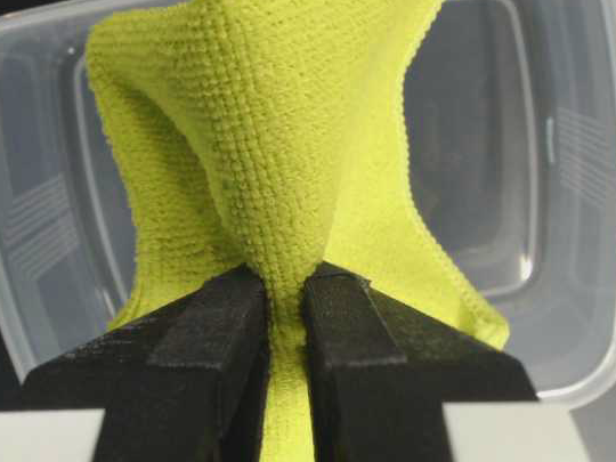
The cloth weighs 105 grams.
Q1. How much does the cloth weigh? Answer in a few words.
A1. 105 grams

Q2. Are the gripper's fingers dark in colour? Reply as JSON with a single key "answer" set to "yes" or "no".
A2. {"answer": "yes"}

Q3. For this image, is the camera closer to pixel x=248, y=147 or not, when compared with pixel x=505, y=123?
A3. Yes.

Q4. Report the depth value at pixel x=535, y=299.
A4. It's 28.6cm away.

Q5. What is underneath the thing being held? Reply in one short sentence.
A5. A clear plastic container is underneath it.

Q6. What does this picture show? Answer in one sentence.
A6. A gripper with black fingers is pinching a yellow cloth over a clear plastic container.

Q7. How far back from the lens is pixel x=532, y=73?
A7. Somewhere near 27.4cm.

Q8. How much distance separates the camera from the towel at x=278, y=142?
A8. Close to 13.7cm.

